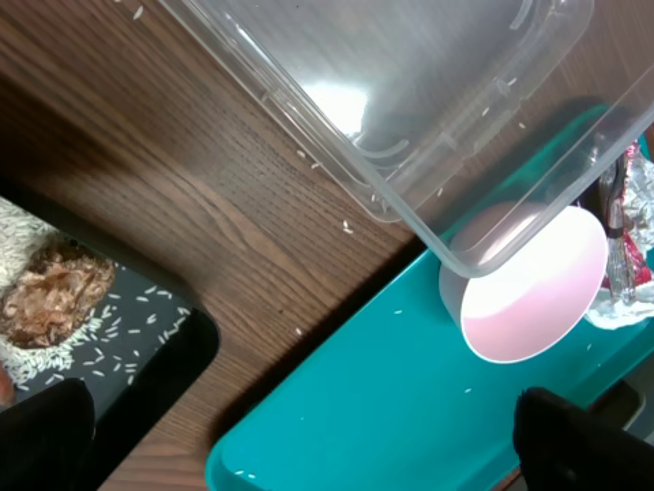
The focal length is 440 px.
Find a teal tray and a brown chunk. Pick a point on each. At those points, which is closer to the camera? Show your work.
Teal tray: at (387, 416), depth ≈ 37.6 cm
Brown chunk: at (66, 280), depth ≈ 21.8 cm
Compare the depths: 21.8 < 37.6
Closer to the camera: brown chunk
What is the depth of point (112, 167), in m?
0.227
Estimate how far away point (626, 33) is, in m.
0.297
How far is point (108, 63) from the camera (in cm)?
20.7
